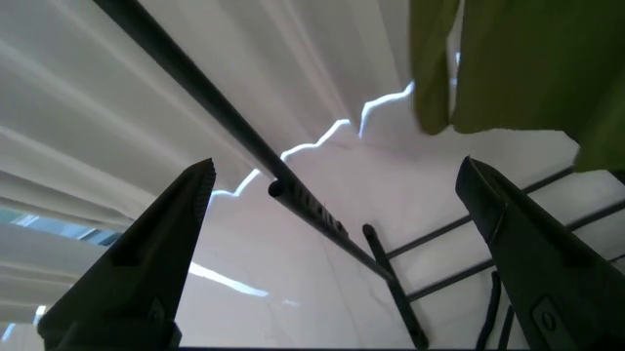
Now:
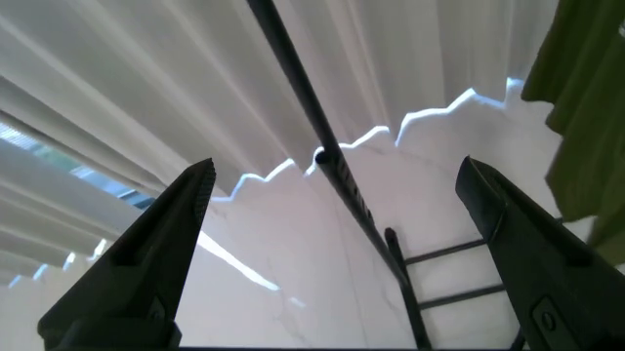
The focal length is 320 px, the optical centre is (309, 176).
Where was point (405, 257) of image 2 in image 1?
[387, 251]
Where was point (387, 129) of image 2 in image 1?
[348, 121]
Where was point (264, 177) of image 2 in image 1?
[232, 192]
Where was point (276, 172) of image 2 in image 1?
[245, 184]
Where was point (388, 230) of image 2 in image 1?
[365, 226]
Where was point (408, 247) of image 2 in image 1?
[388, 240]
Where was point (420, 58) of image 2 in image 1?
[369, 46]
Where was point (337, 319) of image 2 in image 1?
[329, 326]
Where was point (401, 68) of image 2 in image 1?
[352, 60]
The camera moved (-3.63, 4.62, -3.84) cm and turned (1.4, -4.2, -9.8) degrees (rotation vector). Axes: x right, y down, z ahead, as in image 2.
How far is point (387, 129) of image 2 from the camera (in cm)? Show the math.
Match in image 1: (348, 121)
Lens distortion: small
With the camera's turn undone = (348, 121) rotated by (-1.4, 4.2, 9.8) degrees = (380, 138)
Parallax in y = 138 - 129 = 9 px, too small to triangulate
Estimated depth: about 134.0 cm
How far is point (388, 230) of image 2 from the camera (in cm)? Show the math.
Match in image 1: (365, 226)
Lens distortion: small
With the camera's turn undone = (365, 226) rotated by (-1.4, 4.2, 9.8) degrees = (379, 246)
Parallax in y = 246 - 230 = 16 px
Pixels from centre = 246 - 176 = 70 px
Depth = (focal length * move down - pixels from centre * move ahead) / parallax = (320 * 4.62 - 70 * (-3.84)) / 16 = (1478.4 - (-268.8)) / 16 = 1747.2 / 16 = 109.2 cm
